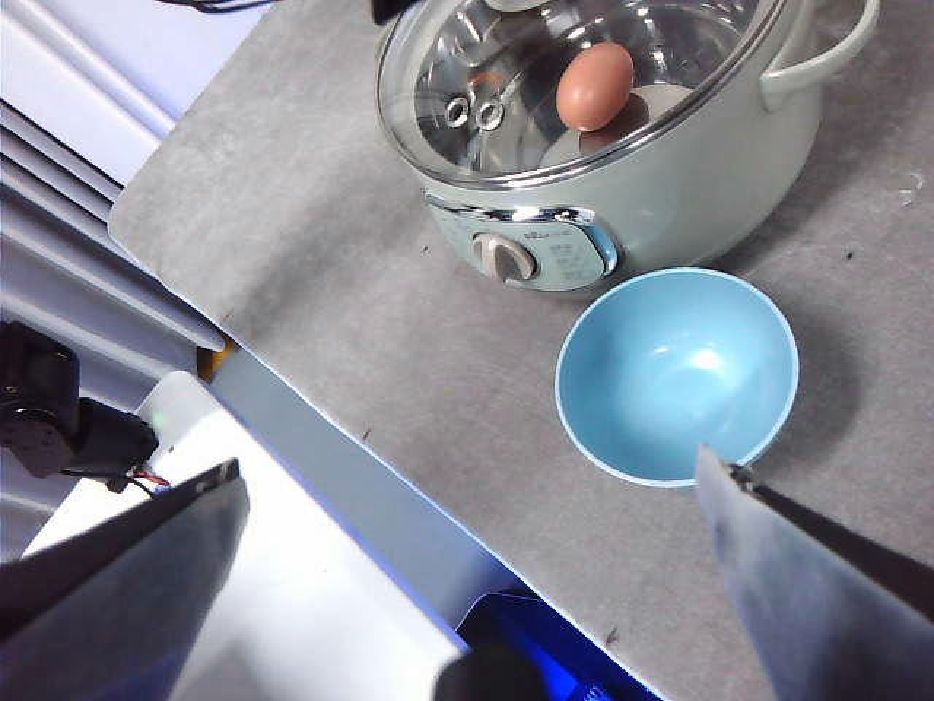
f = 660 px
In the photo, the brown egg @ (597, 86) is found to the right of the gripper.
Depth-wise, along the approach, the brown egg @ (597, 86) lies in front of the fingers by 12.4 in.
